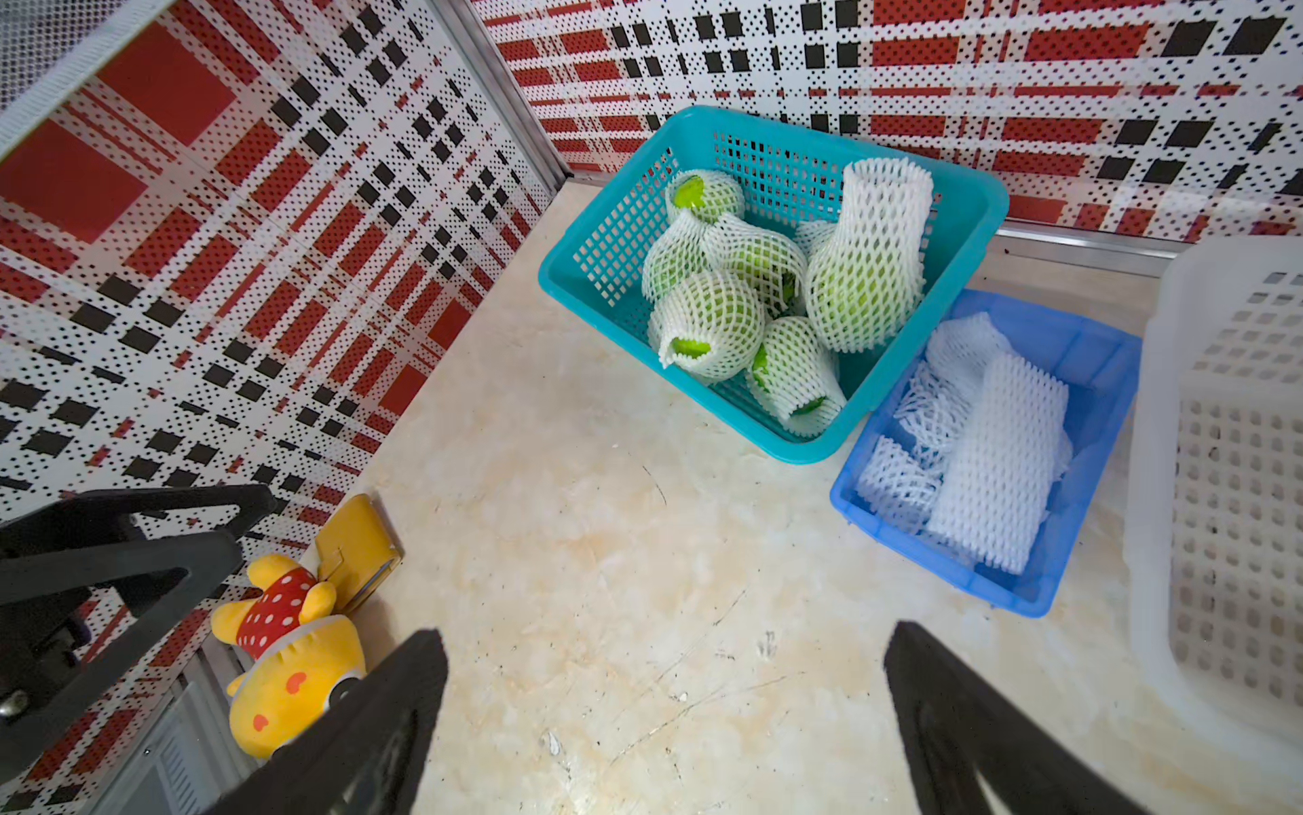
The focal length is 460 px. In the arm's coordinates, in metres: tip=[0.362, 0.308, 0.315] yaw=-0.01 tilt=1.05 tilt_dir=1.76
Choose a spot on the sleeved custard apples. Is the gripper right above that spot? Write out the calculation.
Sleeved custard apples: at (711, 325)
Spot straight below the gripper: (791, 691)
Gap right in the picture ≈ -0.013 m
Gap up in the picture ≈ 0.214 m
Picture right, in the arm's axes = (cos(yaw), sin(yaw)) = (cos(-0.01), sin(-0.01)) = (1.000, -0.010)
Picture up, in the arm's axes = (-sin(yaw), cos(yaw)) = (0.010, 1.000)
Move = gap right · picture right + gap up · picture up = -0.013 · (1.000, -0.010) + 0.214 · (0.010, 1.000) = (-0.011, 0.214) m
Goal = tip + move = (0.362, 0.308) + (-0.011, 0.214) = (0.351, 0.522) m
Distance to move = √((-0.011)² + 0.214²) = 0.214 m
Lined up (within 0.02 m)? 0.214 ≥ 0.02, so no
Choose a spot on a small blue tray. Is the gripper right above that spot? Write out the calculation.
Small blue tray: at (1099, 354)
Spot straight below the gripper: (791, 691)
Gap right in the picture ≈ 0.243 m
Gap up in the picture ≈ 0.188 m
Picture right, in the arm's axes = (cos(yaw), sin(yaw)) = (cos(-0.01), sin(-0.01)) = (1.000, -0.010)
Picture up, in the arm's axes = (-sin(yaw), cos(yaw)) = (0.010, 1.000)
Move = gap right · picture right + gap up · picture up = 0.243 · (1.000, -0.010) + 0.188 · (0.010, 1.000) = (0.245, 0.186) m
Goal = tip + move = (0.362, 0.308) + (0.245, 0.186) = (0.607, 0.494) m
Distance to move = √(0.245² + 0.186²) = 0.308 m
Lined up (within 0.02 m)? 0.308 ≥ 0.02, so no
